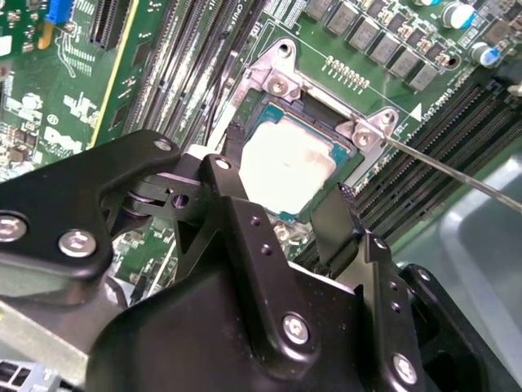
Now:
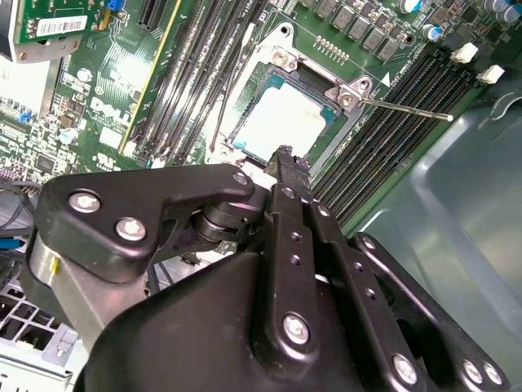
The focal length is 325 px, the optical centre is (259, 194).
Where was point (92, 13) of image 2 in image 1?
[20, 31]
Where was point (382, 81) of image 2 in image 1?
[411, 114]
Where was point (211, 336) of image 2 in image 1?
on the gripper
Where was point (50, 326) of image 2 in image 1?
[11, 383]
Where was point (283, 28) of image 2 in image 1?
[282, 47]
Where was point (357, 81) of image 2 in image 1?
[379, 113]
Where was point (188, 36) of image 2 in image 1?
[158, 55]
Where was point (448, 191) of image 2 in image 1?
[492, 260]
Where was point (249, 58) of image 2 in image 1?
[238, 83]
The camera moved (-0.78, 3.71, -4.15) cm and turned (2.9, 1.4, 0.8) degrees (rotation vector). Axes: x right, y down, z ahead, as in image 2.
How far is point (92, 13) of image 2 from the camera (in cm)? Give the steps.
Match in image 1: (20, 31)
Lens distortion: small
With the camera's turn undone = (20, 31) rotated by (-2.9, -1.4, -0.8) degrees = (11, 52)
Shift in x = 11 - 92 = -81 px
Pixels from centre = 11 - 259 = -248 px
Depth = (focal length * move right - pixels from centre * move ahead) / shift = (325 * (-0.78) - (-248) * (-4.15)) / (-81) = (-253.5 - 1029.2) / (-81) = -1282.7 / (-81) = 15.8 cm
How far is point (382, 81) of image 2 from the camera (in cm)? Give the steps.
Match in image 1: (411, 114)
Lens distortion: small
With the camera's turn undone = (411, 114) rotated by (-2.9, -1.4, -0.8) degrees = (399, 130)
Shift in y = 130 - 81 = 49 px
Pixels from centre = 130 - 194 = -64 px
Depth = (focal length * move down - pixels from centre * move ahead) / shift = (325 * 3.71 - (-64) * (-4.15)) / 49 = (1205.75 - 265.6) / 49 = 940.15 / 49 = 19.2 cm
